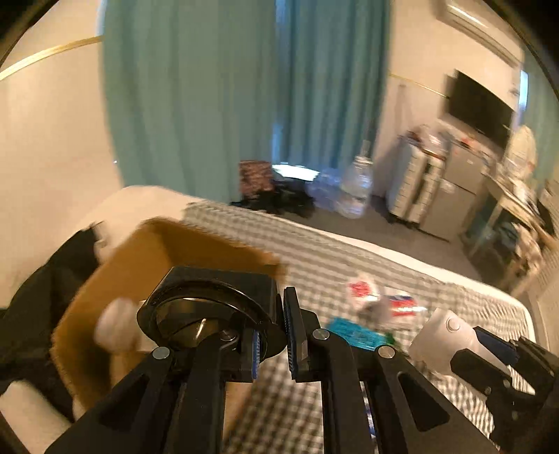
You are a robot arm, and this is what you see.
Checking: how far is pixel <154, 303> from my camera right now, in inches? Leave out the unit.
3.1
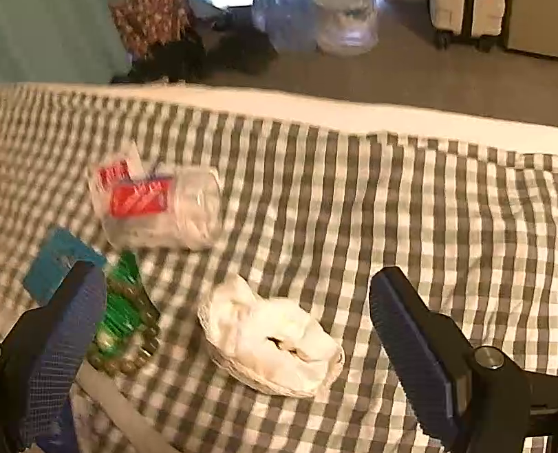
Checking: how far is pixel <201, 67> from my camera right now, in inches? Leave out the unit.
57.3
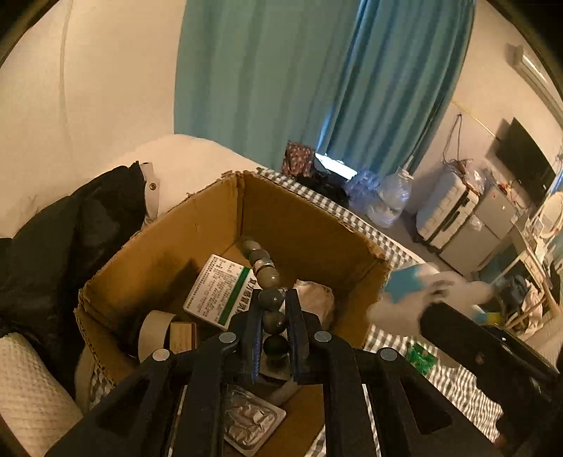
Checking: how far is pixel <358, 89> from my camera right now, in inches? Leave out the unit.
56.7
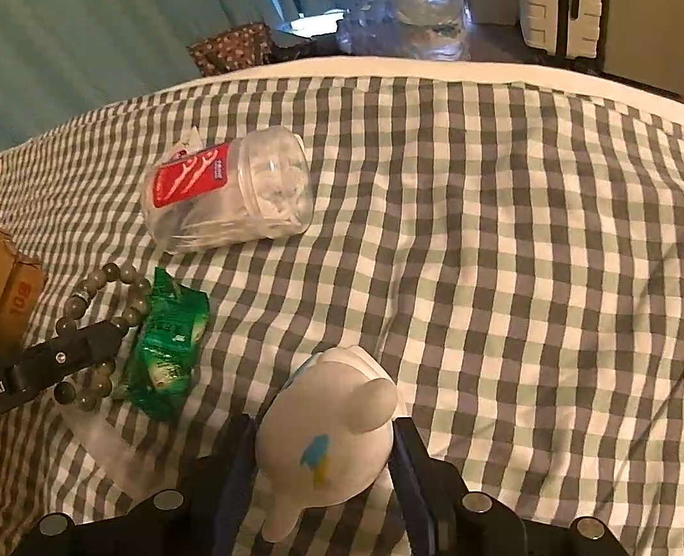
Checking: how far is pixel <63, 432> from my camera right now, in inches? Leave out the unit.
8.3
